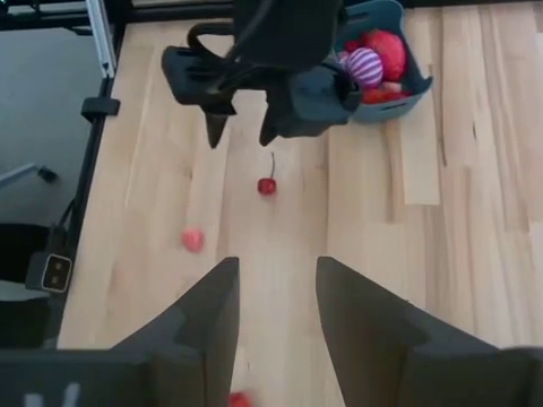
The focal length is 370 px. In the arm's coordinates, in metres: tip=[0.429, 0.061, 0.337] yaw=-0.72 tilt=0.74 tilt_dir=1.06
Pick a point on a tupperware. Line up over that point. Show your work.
Tupperware: at (387, 79)
Where the gripper would land: (310, 325)
Error right in the image ≈ 0.118 m
Error up in the image ≈ 0.305 m
Image right, in the arm's axes = (cos(yaw), sin(yaw)) = (cos(-0.72), sin(-0.72)) = (0.752, -0.659)
Image up, in the arm's axes = (-sin(yaw), cos(yaw)) = (0.659, 0.752)
Move = error right * image right + error up * image up = 0.118 * (0.752, -0.659) + 0.305 * (0.659, 0.752) = (0.290, 0.152) m
New position = tip + move = (0.429, 0.061) + (0.290, 0.152) = (0.719, 0.213) m
Distance to move = sqrt(0.290^2 + 0.152^2) = 0.327 m
Already lined up (within 0.02 m)? 0.327 >= 0.02, so no
